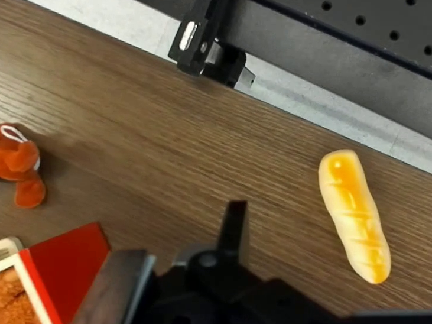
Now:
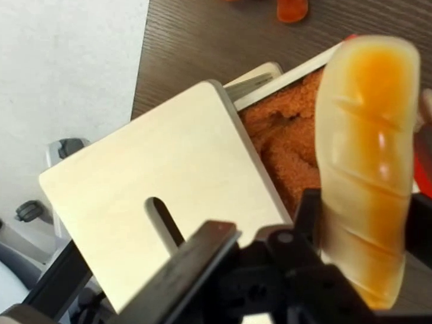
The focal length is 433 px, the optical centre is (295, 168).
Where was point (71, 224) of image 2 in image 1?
out of view
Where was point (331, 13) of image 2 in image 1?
[66, 201]
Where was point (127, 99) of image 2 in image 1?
out of view
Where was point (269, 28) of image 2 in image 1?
[12, 208]
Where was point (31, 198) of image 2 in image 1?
out of view
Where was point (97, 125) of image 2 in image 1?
out of view
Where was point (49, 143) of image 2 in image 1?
out of view
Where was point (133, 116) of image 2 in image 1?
out of view
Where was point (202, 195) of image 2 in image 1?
out of view
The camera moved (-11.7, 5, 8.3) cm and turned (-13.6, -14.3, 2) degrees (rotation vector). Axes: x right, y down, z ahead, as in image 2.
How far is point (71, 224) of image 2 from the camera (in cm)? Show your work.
In image 1: out of view, so can't triangulate
Depth ≈ 28.6 cm
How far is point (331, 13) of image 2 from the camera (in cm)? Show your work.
In image 1: (66, 201)
Lens distortion: small
Without the rotation = (66, 201) rotated by (13.6, 14.3, -2) degrees = (189, 104)
Disparity in x = 189 - 331 = -142 px
Pixels from centre = 189 - 295 = -106 px
Depth = (focal length · move right - pixels from centre · move ahead) / disparity = (433 · (-11.7) - (-106) · 8.3) / (-142) = (-5066.1 - (-879.8)) / (-142) = -4186.3 / (-142) = 29.5 cm
